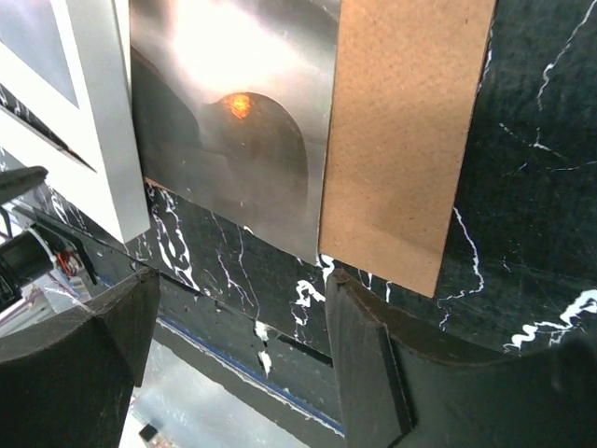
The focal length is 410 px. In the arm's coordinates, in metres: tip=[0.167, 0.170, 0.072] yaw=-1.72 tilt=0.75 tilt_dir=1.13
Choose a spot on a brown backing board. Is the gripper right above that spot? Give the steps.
Brown backing board: at (409, 42)
Spot straight below the gripper: (325, 207)
Error right in the image: about 0.022 m
Error up in the image: about 0.074 m
Image right, in the arm's axes = (cos(yaw), sin(yaw)) = (cos(-1.72), sin(-1.72)) = (-0.149, -0.989)
Image up, in the arm's axes = (-sin(yaw), cos(yaw)) = (0.989, -0.149)
Move = error right * image right + error up * image up = 0.022 * (-0.149, -0.989) + 0.074 * (0.989, -0.149) = (0.070, -0.033) m
New position = tip + move = (0.167, 0.170) + (0.070, -0.033) = (0.237, 0.137) m
Length of the move = sqrt(0.070^2 + (-0.033)^2) = 0.077 m
Lined up (within 0.02 m)? 0.077 >= 0.02, so no
